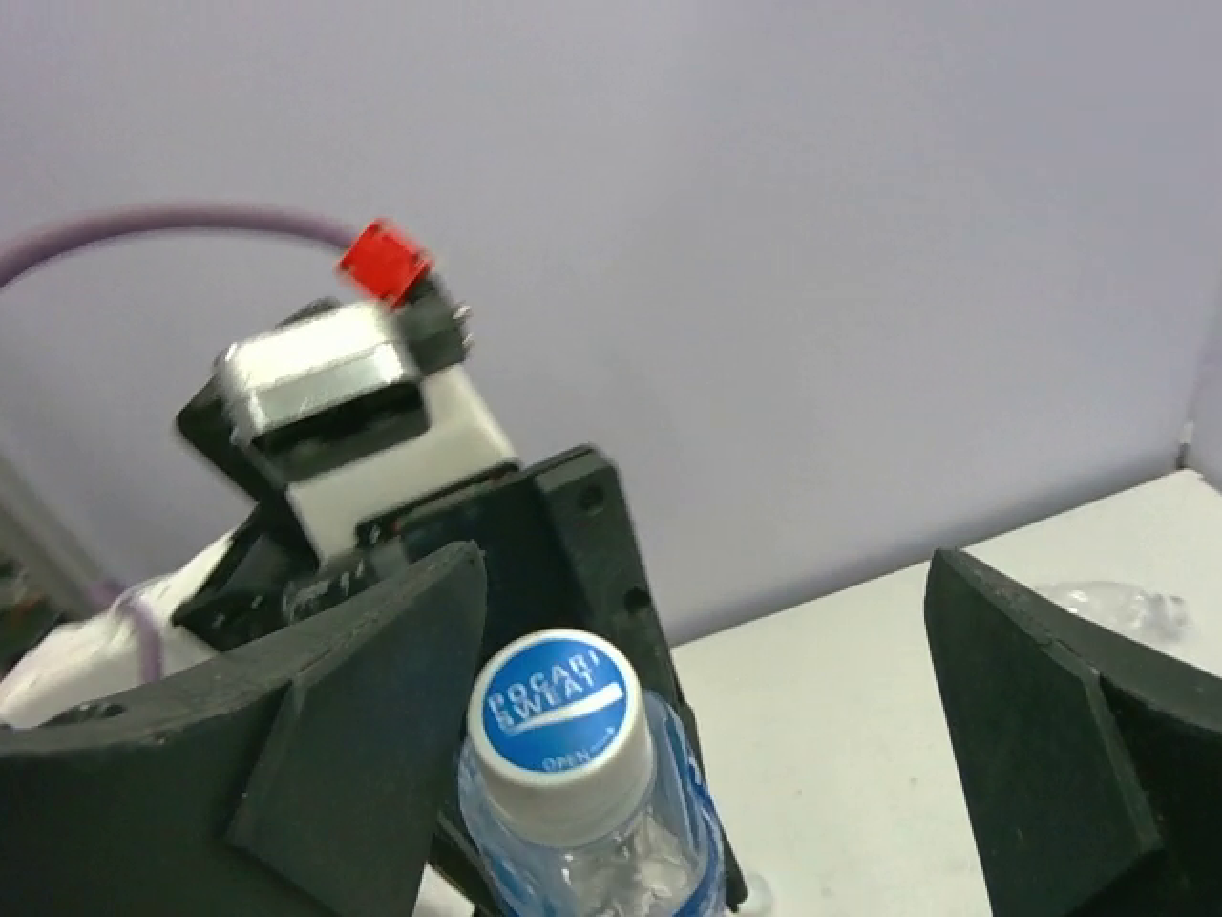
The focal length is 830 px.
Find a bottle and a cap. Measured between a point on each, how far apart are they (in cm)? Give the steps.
Bottle: pixel (581, 793), depth ≈ 14.0 cm
Cap: pixel (560, 736), depth ≈ 14.1 cm
Gap across the image ≈ 1.0 cm
Depth gap = 14.1 - 14.0 = 0.1 cm
Total distance = sqrt(gap across the image^2 + depth gap^2) = sqrt(1.0^2 + 0.1^2) = 1.0 cm
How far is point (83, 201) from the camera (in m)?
0.507
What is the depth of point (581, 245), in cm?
60.9
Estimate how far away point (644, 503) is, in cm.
75.9
